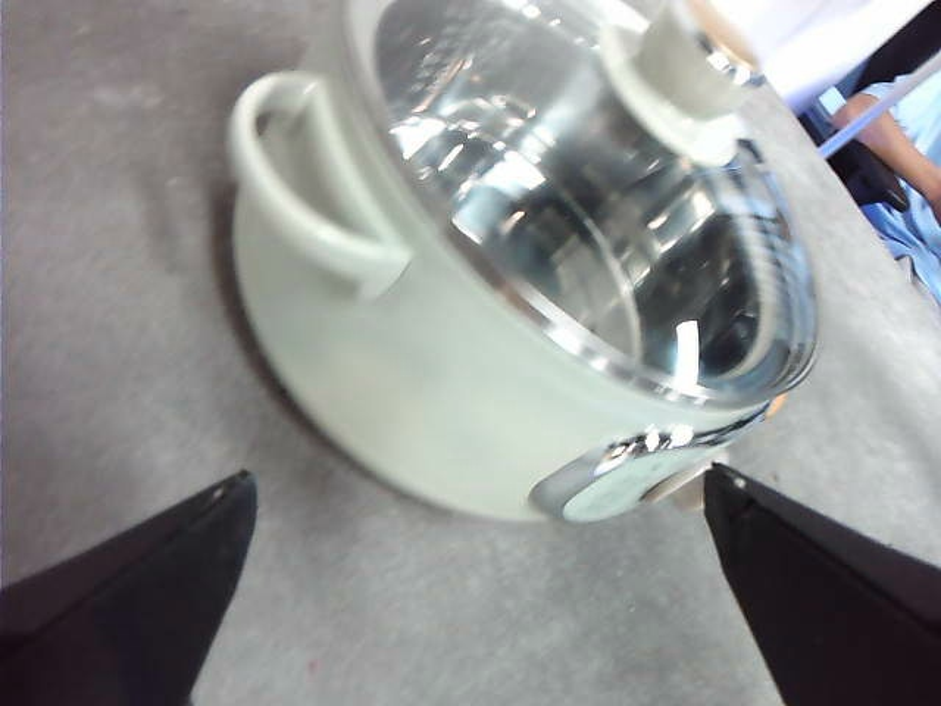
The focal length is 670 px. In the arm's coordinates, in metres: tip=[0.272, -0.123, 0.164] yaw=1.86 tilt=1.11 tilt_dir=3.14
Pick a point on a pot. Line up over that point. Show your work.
Pot: at (428, 397)
Spot straight below the gripper: (258, 668)
Error right in the image ≈ 0.019 m
Error up in the image ≈ 0.071 m
Image right, in the arm's axes = (cos(yaw), sin(yaw)) = (cos(1.86), sin(1.86)) = (-0.285, 0.958)
Image up, in the arm's axes = (-sin(yaw), cos(yaw)) = (-0.958, -0.285)
Move = error right × image right + error up × image up = 0.019 × (-0.285, 0.958) + 0.071 × (-0.958, -0.285) = (-0.073, -0.002) m
New position = tip + move = (0.272, -0.123) + (-0.073, -0.002) = (0.199, -0.125) m
Distance to move = √((-0.073)² + (-0.002)²) = 0.073 m
Lined up to begin with (within 0.02 m)? 0.073 ≥ 0.02, so no
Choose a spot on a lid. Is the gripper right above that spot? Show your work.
Lid: at (587, 219)
Spot straight below the gripper: (258, 668)
Error right in the image ≈ 0.125 m
Error up in the image ≈ 0.247 m
Image right, in the arm's axes = (cos(yaw), sin(yaw)) = (cos(1.86), sin(1.86)) = (-0.285, 0.958)
Image up, in the arm's axes = (-sin(yaw), cos(yaw)) = (-0.958, -0.285)
Move = error right × image right + error up × image up = 0.125 × (-0.285, 0.958) + 0.247 × (-0.958, -0.285) = (-0.272, 0.049) m
New position = tip + move = (0.272, -0.123) + (-0.272, 0.049) = (0.000, -0.074) m
Distance to move = √((-0.272)² + 0.049²) = 0.276 m
Lined up (within 0.02 m)? 0.276 ≥ 0.02, so no
